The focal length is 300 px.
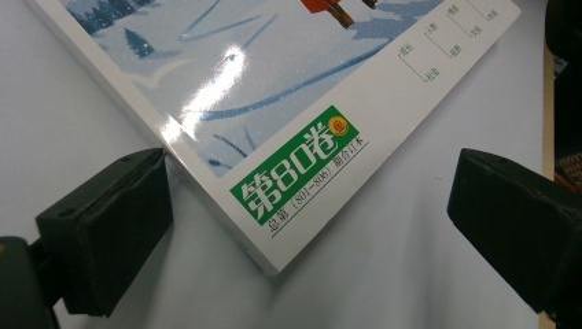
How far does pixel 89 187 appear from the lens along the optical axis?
2.49 inches

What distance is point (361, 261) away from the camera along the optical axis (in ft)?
0.357

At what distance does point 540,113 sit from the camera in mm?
164

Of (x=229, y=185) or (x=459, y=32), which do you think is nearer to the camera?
(x=229, y=185)

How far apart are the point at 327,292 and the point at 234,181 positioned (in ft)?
0.163

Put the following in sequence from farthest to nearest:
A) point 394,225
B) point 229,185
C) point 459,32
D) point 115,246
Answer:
point 459,32 → point 394,225 → point 229,185 → point 115,246

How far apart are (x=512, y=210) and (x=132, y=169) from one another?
0.091 meters

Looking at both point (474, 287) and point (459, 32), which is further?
point (459, 32)

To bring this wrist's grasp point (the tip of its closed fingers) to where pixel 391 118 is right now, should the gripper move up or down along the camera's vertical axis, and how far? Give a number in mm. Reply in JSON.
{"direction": "up", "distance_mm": 20}

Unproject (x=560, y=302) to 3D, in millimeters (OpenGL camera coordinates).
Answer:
(56, -29, -62)

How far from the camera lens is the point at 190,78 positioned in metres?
0.102

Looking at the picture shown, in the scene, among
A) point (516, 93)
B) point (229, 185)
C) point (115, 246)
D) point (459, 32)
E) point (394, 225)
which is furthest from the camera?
point (516, 93)

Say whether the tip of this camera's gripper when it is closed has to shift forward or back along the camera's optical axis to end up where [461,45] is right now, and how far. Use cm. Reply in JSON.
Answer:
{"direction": "forward", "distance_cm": 3.0}

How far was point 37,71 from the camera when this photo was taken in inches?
3.93

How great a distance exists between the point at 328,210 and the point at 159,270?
2.22 inches

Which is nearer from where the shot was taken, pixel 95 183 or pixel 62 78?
pixel 95 183

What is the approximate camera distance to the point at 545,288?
0.064 m

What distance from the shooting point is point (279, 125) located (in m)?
0.104

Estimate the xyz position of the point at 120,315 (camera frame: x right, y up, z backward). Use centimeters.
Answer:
(-4.9, -4.4, -8.5)

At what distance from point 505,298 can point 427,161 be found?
2.50 inches

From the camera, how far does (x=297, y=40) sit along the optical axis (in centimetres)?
11.7

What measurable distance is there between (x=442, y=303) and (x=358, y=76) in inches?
3.68

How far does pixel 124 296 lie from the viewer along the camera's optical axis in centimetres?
8.7

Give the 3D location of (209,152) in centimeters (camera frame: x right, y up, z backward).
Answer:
(-2.6, 0.4, -9.5)

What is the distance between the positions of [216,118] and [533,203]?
89 millimetres

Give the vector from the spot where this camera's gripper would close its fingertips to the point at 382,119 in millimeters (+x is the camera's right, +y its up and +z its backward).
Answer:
(26, 19, -4)

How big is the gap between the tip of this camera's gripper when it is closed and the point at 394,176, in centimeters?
3.6
